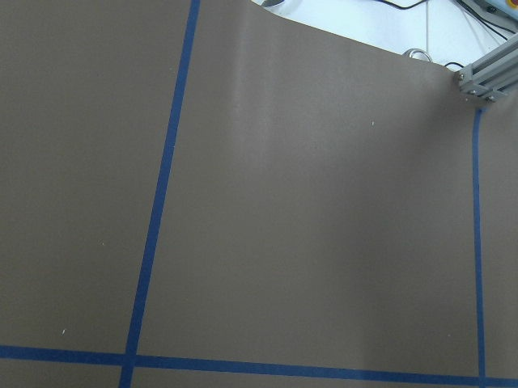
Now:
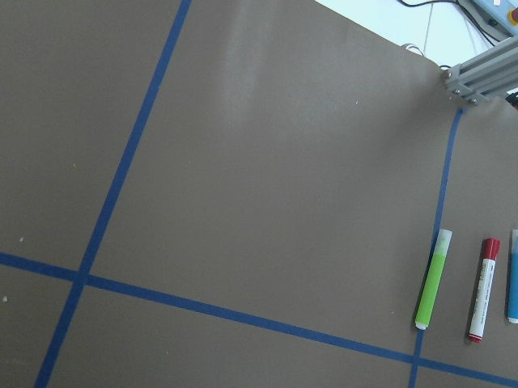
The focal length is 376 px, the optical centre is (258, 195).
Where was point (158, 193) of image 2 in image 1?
[191, 257]
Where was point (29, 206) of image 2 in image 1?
[65, 296]
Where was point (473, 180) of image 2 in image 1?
[506, 179]
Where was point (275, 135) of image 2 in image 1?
[298, 173]
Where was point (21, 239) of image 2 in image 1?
[63, 331]
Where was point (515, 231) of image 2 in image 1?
out of view
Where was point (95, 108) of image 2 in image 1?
[114, 182]
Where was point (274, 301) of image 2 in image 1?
[327, 346]
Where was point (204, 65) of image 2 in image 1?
[215, 117]
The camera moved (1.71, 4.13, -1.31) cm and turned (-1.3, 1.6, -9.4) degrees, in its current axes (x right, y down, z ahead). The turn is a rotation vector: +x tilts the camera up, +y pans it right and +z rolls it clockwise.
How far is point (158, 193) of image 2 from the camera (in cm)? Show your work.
In image 1: (191, 257)
Lens distortion: small
With the camera's turn undone = (191, 257) rotated by (1.3, -1.6, 9.4) degrees = (172, 236)
Parallax in y = 236 - 193 = 43 px
Pixels from centre = 236 - 195 = 41 px
Depth = (focal length · move down - pixels from centre · move ahead) / parallax = (376 · 4.13 - 41 · (-1.31)) / 43 = (1552.88 - (-53.71)) / 43 = 1606.59 / 43 = 37.4 cm
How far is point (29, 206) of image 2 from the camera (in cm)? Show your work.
In image 1: (65, 296)
Lens distortion: small
With the camera's turn undone = (65, 296) rotated by (1.3, -1.6, 9.4) degrees = (39, 254)
Parallax in y = 254 - 206 = 48 px
Pixels from centre = 254 - 195 = 59 px
Depth = (focal length · move down - pixels from centre · move ahead) / parallax = (376 · 4.13 - 59 · (-1.31)) / 48 = (1552.88 - (-77.29)) / 48 = 1630.17 / 48 = 34.0 cm
